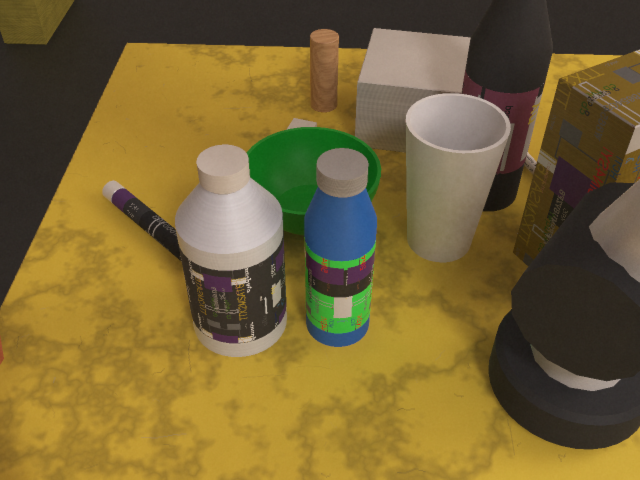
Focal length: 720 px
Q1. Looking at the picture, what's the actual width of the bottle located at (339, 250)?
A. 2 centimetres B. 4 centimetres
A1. B

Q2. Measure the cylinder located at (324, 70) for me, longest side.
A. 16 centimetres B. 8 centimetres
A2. B

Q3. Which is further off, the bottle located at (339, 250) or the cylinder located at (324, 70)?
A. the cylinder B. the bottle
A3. A

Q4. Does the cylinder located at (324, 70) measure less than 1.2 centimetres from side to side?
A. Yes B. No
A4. B

